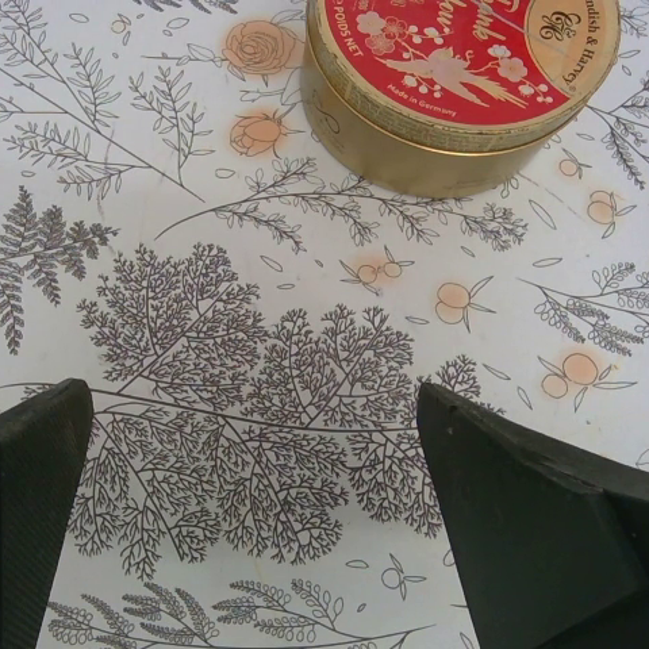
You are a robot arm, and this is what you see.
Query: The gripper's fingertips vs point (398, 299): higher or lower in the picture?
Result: Lower
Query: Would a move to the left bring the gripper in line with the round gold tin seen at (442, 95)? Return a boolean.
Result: False
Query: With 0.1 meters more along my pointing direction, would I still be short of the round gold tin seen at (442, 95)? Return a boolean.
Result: False
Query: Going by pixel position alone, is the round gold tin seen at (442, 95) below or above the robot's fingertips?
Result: Above
